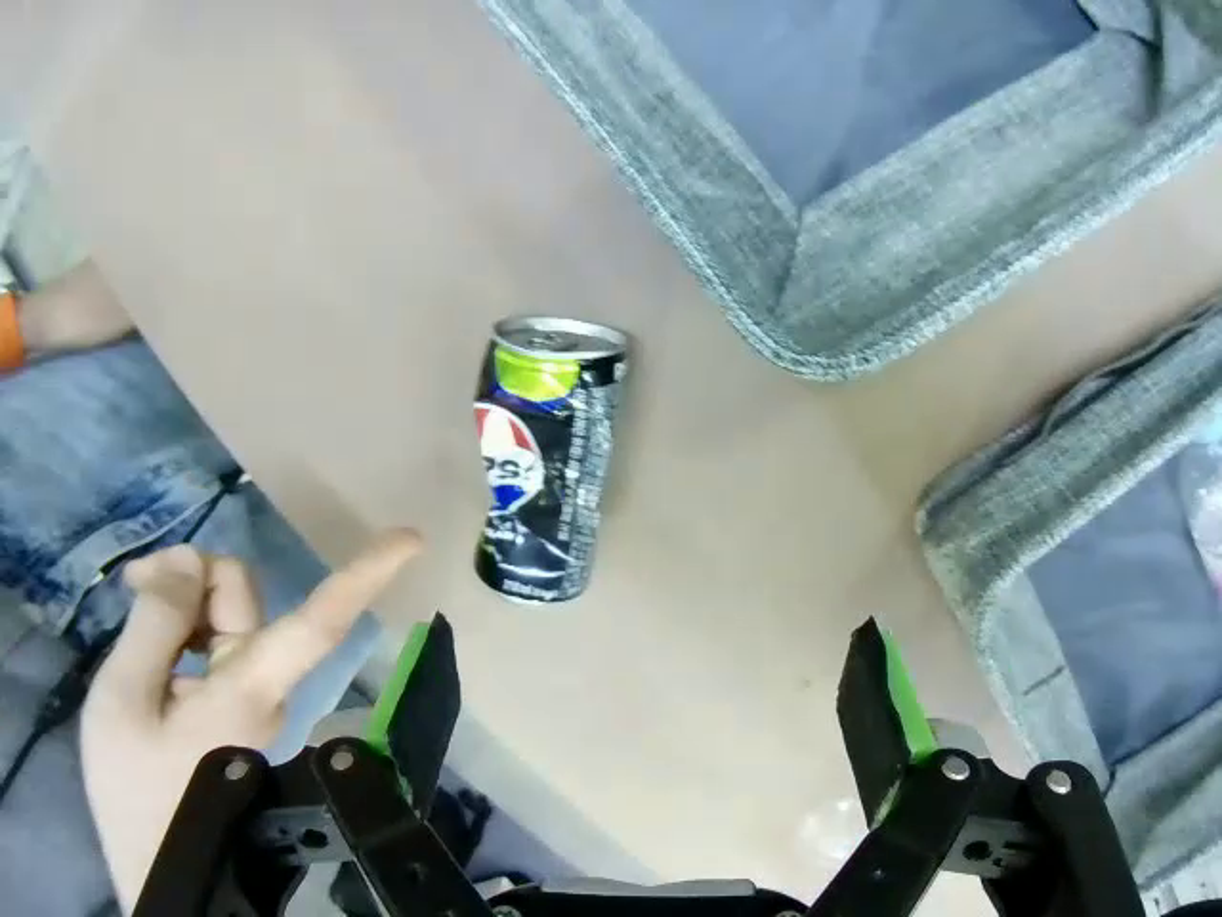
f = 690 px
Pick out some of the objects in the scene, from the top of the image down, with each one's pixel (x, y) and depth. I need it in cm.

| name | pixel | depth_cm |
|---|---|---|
| gray fabric storage bin | [850, 180] | 23.0 |
| black soda can | [547, 404] | 24.2 |
| clear plastic packaging | [1201, 459] | 24.3 |
| gray fabric storage bin | [1077, 553] | 27.2 |

